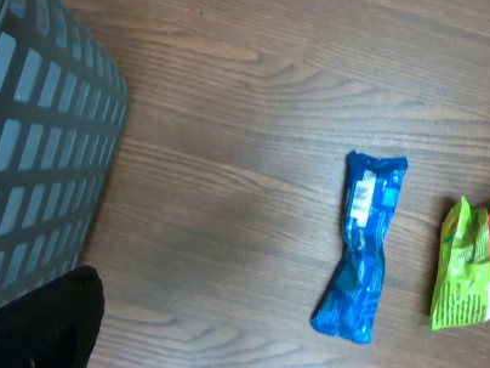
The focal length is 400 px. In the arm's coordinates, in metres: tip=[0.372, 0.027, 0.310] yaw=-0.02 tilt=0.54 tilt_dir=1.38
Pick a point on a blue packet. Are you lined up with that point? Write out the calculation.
Blue packet: pixel (345, 313)
Spot straight below the gripper: (272, 204)
Gap right in the image: about 0.071 m
Gap up in the image: about -0.104 m
Image right, in the arm's axes = (cos(yaw), sin(yaw)) = (cos(-0.02), sin(-0.02)) = (1.000, -0.020)
Image up, in the arm's axes = (-sin(yaw), cos(yaw)) = (0.020, 1.000)
Move = gap right * image right + gap up * image up = 0.071 * (1.000, -0.020) + (-0.104) * (0.020, 1.000) = (0.069, -0.105) m
Goal = tip + move = (0.372, 0.027) + (0.069, -0.105) = (0.441, -0.078) m
Length of the move = sqrt(0.069^2 + (-0.105)^2) = 0.126 m
Lined up (within 0.02 m)? 0.126 >= 0.02, so no
